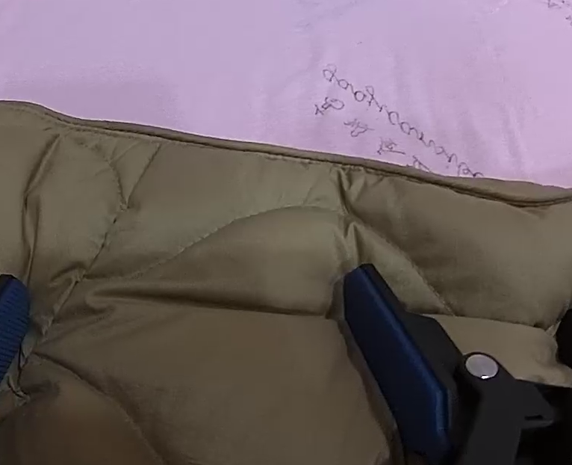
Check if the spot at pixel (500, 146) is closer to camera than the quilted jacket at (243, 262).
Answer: No
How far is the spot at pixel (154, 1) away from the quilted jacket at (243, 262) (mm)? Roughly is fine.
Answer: 205 millimeters
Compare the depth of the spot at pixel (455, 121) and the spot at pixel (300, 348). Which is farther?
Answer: The spot at pixel (455, 121)
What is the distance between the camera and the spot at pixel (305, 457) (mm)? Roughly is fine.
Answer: 85 millimeters
